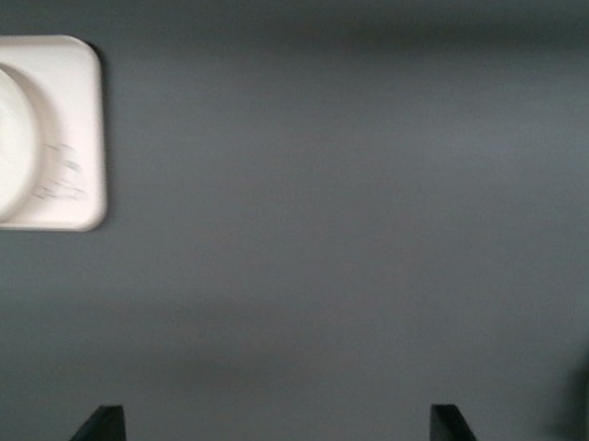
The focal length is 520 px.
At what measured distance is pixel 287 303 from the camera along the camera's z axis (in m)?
0.61

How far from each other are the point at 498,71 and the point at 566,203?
163 millimetres

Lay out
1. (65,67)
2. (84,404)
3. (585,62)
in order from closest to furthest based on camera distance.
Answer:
(585,62), (65,67), (84,404)

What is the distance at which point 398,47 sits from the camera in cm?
57.2

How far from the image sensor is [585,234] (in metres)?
0.57

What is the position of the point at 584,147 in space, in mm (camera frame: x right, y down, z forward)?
(314, -79, 560)

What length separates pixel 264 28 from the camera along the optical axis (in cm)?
58.7

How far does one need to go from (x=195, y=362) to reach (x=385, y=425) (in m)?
0.24

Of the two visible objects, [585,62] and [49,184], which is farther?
[49,184]

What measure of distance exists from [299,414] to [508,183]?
1.194 feet

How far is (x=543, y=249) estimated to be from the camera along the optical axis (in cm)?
57.4

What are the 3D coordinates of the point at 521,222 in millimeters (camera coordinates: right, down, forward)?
(252, 2, 574)

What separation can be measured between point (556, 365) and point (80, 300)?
0.57 metres

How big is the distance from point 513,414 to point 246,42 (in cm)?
52.7

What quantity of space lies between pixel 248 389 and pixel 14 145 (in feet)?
1.33

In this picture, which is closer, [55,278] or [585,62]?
[585,62]

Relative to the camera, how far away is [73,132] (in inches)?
24.29

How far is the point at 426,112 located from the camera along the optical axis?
0.57 m

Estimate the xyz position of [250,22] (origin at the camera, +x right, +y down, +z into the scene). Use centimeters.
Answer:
(-4.9, -22.1, 58.8)

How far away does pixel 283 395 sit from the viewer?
62.2 centimetres

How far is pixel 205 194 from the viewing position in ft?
2.00

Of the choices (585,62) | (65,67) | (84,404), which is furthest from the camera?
(84,404)

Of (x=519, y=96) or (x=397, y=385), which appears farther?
(x=397, y=385)
